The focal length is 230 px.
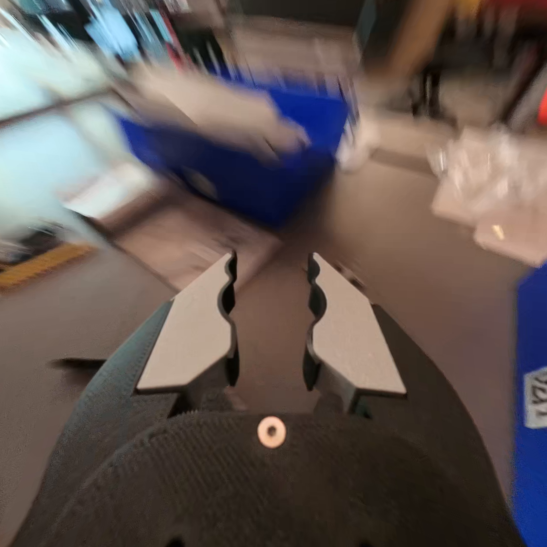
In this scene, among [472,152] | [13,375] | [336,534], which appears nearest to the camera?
[336,534]

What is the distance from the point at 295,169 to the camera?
10.07 inches

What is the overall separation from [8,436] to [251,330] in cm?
20.5

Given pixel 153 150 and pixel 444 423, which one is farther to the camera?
pixel 153 150

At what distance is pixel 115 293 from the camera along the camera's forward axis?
25.4 centimetres

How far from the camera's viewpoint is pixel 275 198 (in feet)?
0.851

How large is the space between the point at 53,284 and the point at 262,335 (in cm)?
25.1

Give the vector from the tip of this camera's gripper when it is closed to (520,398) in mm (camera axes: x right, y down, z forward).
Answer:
(190, 110, 24)

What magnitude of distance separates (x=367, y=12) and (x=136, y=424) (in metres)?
0.398

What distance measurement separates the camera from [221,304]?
0.091 meters

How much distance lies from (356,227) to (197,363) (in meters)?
0.280

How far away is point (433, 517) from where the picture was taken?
0.129ft

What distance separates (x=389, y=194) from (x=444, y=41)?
6.232 ft

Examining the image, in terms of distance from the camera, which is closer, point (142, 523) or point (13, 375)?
point (142, 523)

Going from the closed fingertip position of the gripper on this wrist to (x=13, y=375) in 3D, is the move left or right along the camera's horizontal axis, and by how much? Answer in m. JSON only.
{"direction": "left", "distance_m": 0.235}

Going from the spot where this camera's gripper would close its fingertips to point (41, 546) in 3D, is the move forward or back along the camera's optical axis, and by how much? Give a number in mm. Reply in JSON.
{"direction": "back", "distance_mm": 115}

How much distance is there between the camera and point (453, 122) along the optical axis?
1809mm

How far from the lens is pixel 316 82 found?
1.058ft

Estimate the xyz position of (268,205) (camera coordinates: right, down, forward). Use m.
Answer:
(-0.006, -0.080, 0.271)

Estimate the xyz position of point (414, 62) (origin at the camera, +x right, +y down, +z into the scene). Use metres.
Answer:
(0.154, -0.230, 0.251)

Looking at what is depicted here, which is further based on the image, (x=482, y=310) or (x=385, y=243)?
(x=385, y=243)

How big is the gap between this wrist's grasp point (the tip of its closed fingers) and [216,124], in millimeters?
154

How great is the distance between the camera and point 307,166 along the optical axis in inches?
11.07

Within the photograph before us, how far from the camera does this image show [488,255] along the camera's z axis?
265mm

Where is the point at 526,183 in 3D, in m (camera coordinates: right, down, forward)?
(0.309, -0.111, 0.281)

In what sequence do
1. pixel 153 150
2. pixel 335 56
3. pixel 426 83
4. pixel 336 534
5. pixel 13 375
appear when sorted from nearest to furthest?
pixel 336 534
pixel 13 375
pixel 335 56
pixel 153 150
pixel 426 83

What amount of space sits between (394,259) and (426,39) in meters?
0.229
